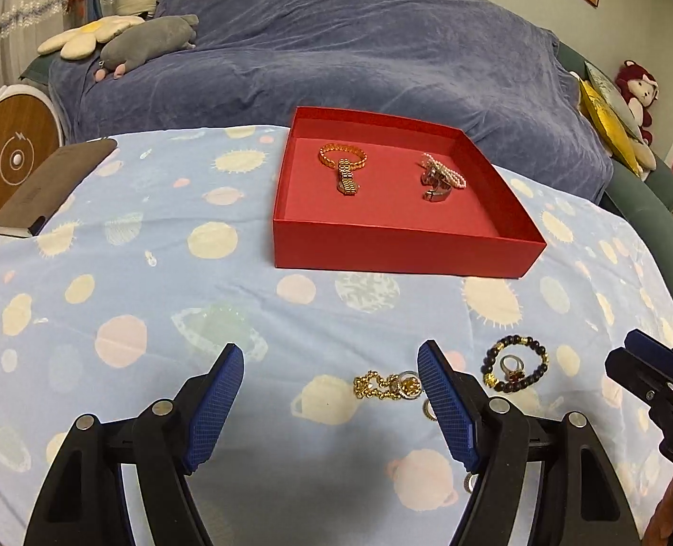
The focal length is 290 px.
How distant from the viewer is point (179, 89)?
654mm

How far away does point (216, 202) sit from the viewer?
26.9 centimetres

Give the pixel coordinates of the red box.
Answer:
[402, 249]

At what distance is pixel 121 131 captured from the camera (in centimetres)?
69.5

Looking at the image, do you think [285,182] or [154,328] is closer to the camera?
[154,328]

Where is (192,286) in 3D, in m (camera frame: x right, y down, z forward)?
(-0.109, 0.010, 0.206)

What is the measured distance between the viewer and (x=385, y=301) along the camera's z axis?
222mm

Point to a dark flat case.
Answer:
(50, 187)

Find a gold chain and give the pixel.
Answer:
[385,386]

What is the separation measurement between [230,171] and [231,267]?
144 millimetres

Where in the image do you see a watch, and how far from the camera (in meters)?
(347, 182), 0.304 meters

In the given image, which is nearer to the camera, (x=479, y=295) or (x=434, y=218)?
(x=479, y=295)

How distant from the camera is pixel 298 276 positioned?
0.742 feet

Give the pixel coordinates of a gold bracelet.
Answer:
(343,156)

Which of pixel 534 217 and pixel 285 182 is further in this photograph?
pixel 534 217

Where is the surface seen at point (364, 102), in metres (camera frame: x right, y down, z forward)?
(0.078, -0.470, 0.713)

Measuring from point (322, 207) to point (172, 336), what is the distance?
0.595 feet

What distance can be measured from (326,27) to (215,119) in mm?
590

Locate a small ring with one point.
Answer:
[427, 411]

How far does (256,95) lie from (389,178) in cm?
59.7

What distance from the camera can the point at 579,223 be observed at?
366 mm

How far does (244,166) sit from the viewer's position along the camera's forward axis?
0.315 m

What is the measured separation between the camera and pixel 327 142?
373 millimetres
